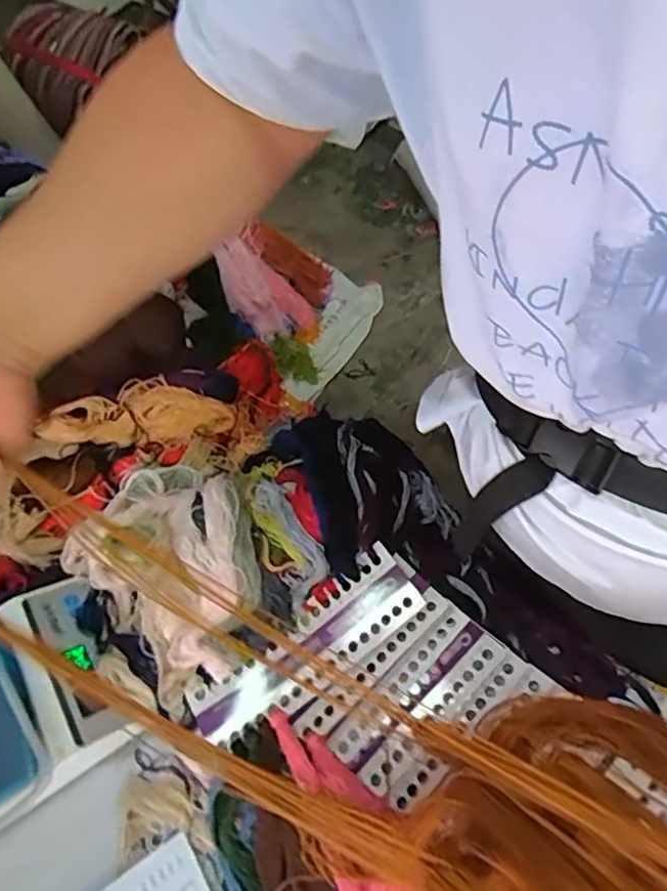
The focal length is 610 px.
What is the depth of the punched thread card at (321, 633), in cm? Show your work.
Edges: (203, 737), (412, 570)
Actual size ≈ 26.6 cm
Size in pixels = sqrt((412 - 203)^2 + (737 - 570)^2) = 268 px
Distance = focal length * actual size / size in pixels = 610 * 26.6 / 268 = 60.5 cm
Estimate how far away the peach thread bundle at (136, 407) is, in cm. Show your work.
Edges: (42, 420), (235, 425)
Actual size ≈ 23.2 cm
Size in pixels = sqrt((235 - 42)^2 + (425 - 420)^2) = 193 px
Distance = focal length * actual size / size in pixels = 610 * 23.2 / 193 = 73.3 cm
